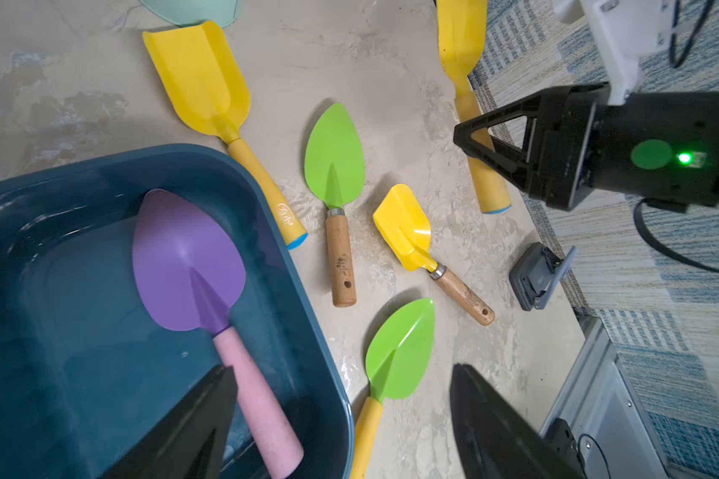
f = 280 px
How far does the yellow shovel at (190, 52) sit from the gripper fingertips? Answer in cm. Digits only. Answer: 27.3
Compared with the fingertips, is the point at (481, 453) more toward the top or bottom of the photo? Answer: bottom
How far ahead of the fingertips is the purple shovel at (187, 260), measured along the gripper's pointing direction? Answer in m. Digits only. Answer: 0.115
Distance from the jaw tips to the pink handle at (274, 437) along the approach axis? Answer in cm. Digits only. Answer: 4.8
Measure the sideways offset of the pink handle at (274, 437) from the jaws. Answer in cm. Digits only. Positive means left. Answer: 4.8
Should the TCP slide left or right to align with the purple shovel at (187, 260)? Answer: left
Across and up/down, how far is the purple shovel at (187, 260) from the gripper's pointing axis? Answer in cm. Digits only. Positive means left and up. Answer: (11.8, -3.6)
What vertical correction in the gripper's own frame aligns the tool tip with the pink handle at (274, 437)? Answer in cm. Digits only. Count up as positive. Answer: -12.6
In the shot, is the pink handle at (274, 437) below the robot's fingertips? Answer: yes
